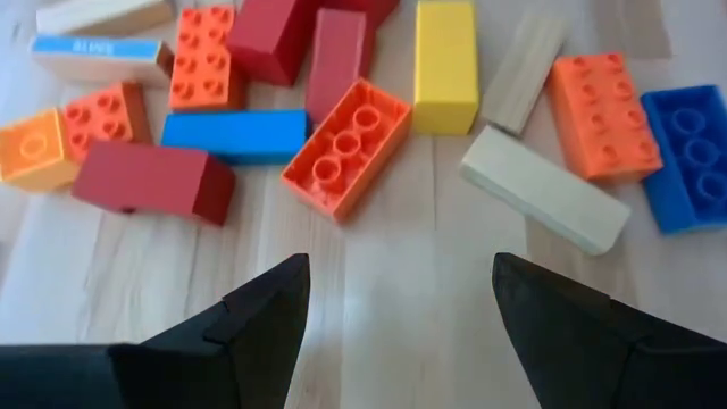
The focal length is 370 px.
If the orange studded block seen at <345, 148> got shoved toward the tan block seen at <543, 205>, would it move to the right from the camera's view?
Yes.

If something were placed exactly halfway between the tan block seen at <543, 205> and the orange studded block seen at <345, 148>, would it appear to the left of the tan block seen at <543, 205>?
Yes.

